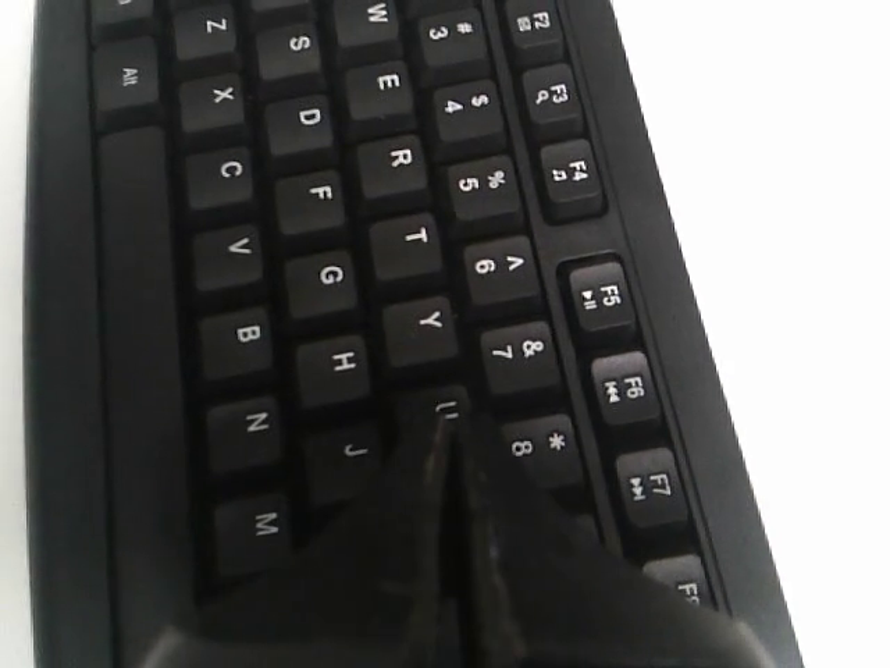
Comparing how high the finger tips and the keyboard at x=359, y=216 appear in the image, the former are lower.
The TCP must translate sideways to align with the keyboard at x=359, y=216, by 2 cm left.
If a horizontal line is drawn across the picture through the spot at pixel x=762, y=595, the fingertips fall above it.
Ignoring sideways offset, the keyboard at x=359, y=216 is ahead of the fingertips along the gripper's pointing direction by 5 cm.
